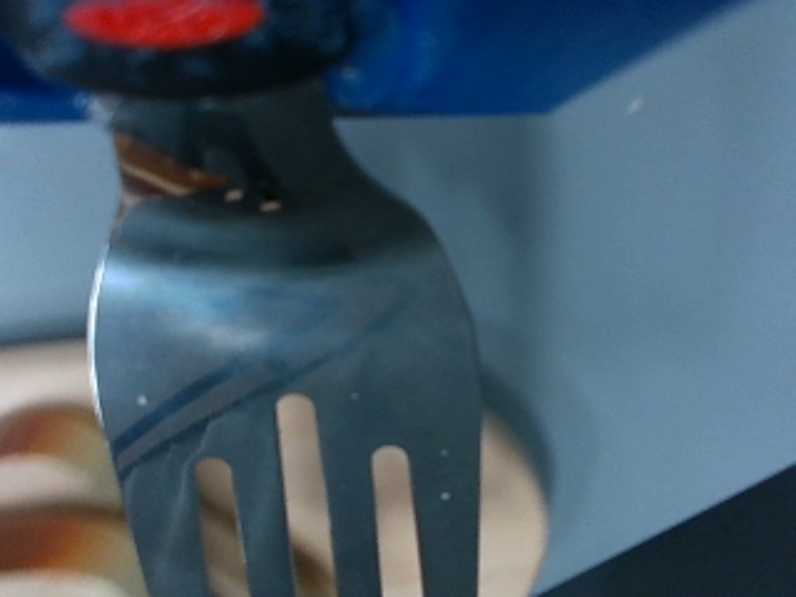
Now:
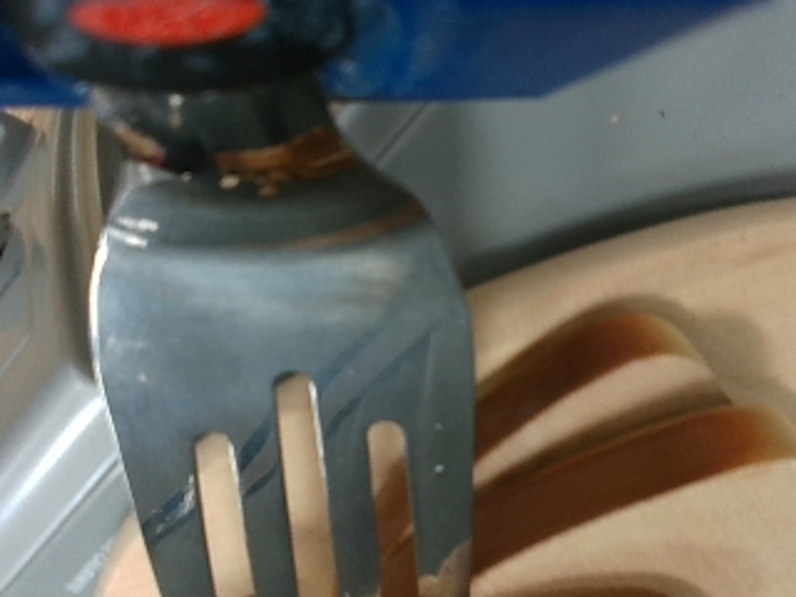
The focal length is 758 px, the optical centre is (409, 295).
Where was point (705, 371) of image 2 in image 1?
[76, 479]
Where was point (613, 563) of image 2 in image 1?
out of view
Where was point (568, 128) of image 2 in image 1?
[63, 233]
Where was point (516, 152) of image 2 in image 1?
[14, 244]
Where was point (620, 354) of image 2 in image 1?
[10, 447]
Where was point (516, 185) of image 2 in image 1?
[18, 271]
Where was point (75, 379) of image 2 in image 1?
out of view
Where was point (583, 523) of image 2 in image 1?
out of view
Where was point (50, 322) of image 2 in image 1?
out of view
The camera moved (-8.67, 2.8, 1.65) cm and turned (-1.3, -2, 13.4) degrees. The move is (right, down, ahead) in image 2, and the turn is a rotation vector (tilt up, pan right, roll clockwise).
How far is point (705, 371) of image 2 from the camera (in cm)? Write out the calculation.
Same point in image 1: (76, 479)
Lens distortion: small
Corrected for the turn = (76, 479) rotated by (1.3, 2, -13.4) degrees = (157, 526)
Shift in x = 157 − 705 = -548 px
Pixels from centre = 157 − 409 = -252 px
Depth = (focal length × move right − pixels from centre × move ahead) / shift = (758 × (-8.67) − (-252) × 1.65) / (-548) = (-6571.86 − (-415.8)) / (-548) = -6156.06 / (-548) = 11.2 cm
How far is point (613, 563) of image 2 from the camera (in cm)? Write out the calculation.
Same point in image 1: out of view, so can't triangulate
Depth ≈ 11.0 cm
